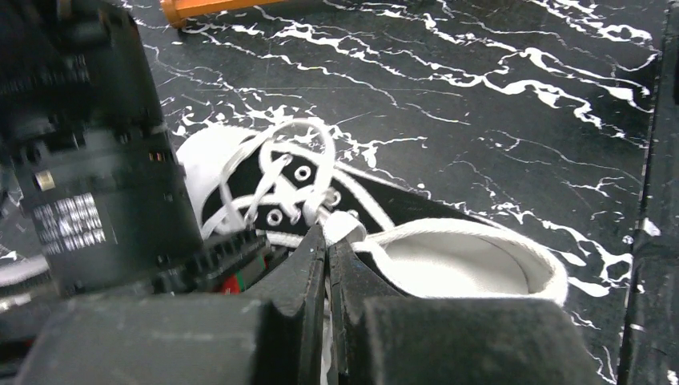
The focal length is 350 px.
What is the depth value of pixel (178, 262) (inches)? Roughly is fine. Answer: 5
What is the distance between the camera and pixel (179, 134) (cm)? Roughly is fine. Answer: 28
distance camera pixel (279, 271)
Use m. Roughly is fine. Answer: 0.10
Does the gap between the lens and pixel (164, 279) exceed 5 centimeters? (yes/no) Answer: Yes
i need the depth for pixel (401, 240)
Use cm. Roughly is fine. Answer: 18
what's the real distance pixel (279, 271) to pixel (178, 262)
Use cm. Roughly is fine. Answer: 5
